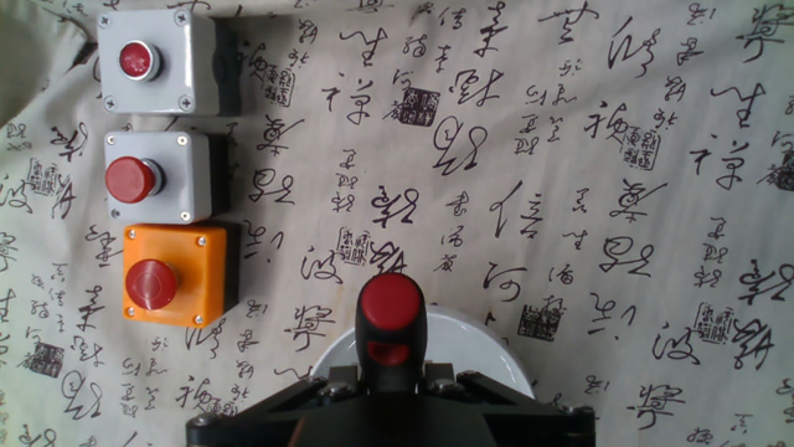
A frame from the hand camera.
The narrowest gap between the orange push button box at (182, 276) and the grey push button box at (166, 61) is 0.088 m.
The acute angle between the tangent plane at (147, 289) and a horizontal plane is 5°.
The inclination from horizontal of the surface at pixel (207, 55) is 88°.
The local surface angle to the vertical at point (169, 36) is 88°.
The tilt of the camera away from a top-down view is 11°.
